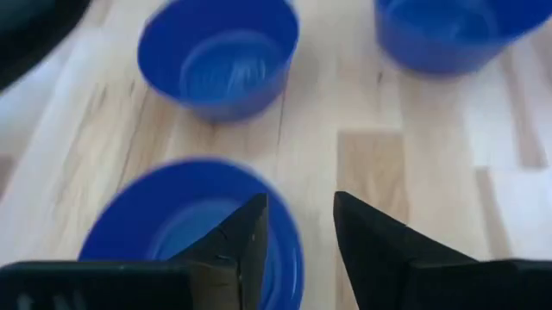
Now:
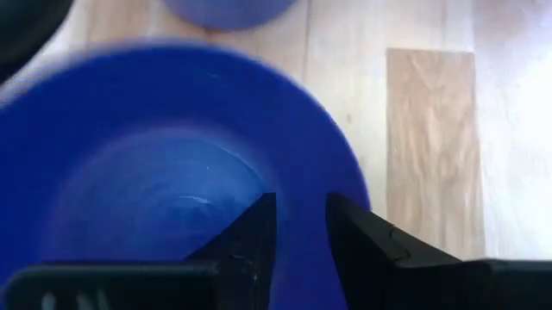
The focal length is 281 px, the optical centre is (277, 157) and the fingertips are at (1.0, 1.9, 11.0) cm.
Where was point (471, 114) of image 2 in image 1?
[402, 177]
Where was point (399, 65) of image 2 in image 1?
[347, 141]
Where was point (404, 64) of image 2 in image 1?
[350, 141]
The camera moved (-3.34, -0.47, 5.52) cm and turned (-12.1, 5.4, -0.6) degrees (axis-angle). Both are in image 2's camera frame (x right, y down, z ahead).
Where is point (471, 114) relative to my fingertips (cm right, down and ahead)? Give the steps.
Same point in image 1: (402, 177)
Lens distortion: small
With the camera's turn undone = (402, 177) rotated by (12.1, -5.4, 0.6) degrees = (372, 119)
Shift in x = 372 - 471 = -99 px
Pixels from centre = 372 - 277 = 95 px
Depth = (focal length * move right - pixels from centre * move ahead) / shift = (281 * (-3.34) - 95 * 5.52) / (-99) = (-938.54 - 524.4) / (-99) = -1462.94 / (-99) = 14.8 cm
Right of the camera: about 10.4 cm
Down from the camera: about -2.3 cm
Offset = (right, down, depth) - fingertips = (10.4, -2.3, 14.8) - (1.0, 1.9, 11.0) = (9.4, -4.2, 3.8) cm
Between the fingers? no
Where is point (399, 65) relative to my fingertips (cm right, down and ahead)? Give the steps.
Same point in image 1: (347, 141)
Lens distortion: small
With the camera's turn undone = (347, 141) rotated by (12.1, -5.4, 0.6) degrees = (322, 81)
Shift in x = 322 - 399 = -77 px
Pixels from centre = 322 - 277 = 45 px
Depth = (focal length * move right - pixels from centre * move ahead) / shift = (281 * (-3.34) - 45 * 5.52) / (-77) = (-938.54 - 248.4) / (-77) = -1186.94 / (-77) = 15.4 cm
Right of the camera = (x - centre x) * depth / focal length = (399 - 277) * 15.4 / 281 = 6.7 cm
Down from the camera = (y - centre y) * depth / focal length = (65 - 157) * 15.4 / 281 = -5.0 cm
Offset = (right, down, depth) - fingertips = (6.7, -5.0, 15.4) - (1.0, 1.9, 11.0) = (5.7, -6.9, 4.4) cm
Between the fingers? no
